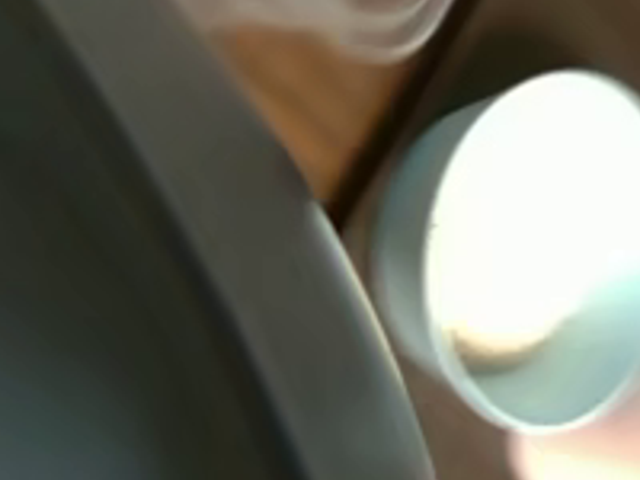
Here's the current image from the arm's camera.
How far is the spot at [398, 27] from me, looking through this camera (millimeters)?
Roughly 237 mm
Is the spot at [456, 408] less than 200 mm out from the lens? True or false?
False
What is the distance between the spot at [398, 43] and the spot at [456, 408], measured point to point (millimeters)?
Roughly 184 mm
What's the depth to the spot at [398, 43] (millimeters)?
Roughly 239 mm
